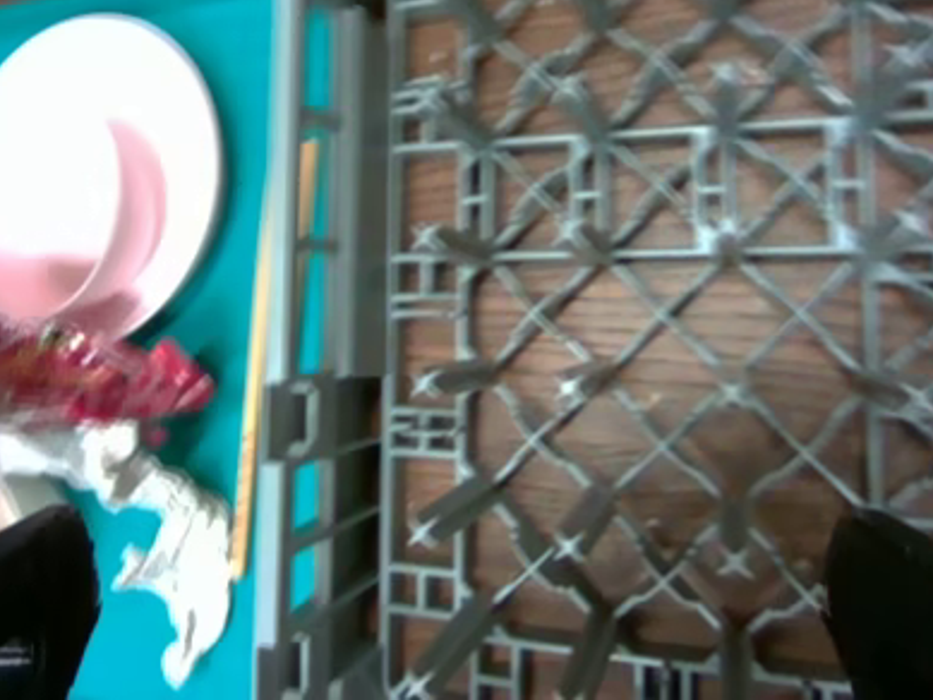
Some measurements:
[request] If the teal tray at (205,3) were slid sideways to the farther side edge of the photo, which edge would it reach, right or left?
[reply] right
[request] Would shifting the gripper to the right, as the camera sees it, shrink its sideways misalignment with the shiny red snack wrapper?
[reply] no
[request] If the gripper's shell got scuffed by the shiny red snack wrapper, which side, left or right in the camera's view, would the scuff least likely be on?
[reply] right
